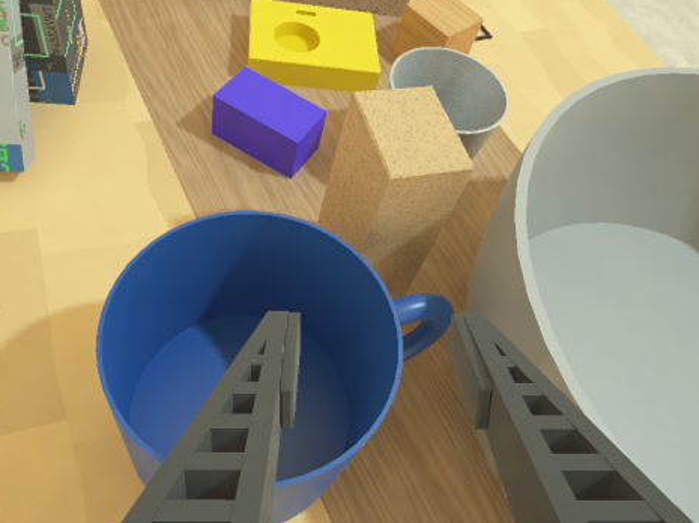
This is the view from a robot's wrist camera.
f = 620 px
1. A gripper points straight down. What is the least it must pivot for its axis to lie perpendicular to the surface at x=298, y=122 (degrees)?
0
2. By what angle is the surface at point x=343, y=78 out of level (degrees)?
90
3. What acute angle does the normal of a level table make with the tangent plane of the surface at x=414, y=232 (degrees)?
0
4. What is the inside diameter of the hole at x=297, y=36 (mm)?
29
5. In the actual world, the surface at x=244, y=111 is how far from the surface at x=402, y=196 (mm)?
128
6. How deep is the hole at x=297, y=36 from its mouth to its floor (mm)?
10
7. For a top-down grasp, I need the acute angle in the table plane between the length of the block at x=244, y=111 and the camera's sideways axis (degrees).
29
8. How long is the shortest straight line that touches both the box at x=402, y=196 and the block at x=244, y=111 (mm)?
41
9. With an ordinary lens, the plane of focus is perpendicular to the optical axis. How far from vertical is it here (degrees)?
55
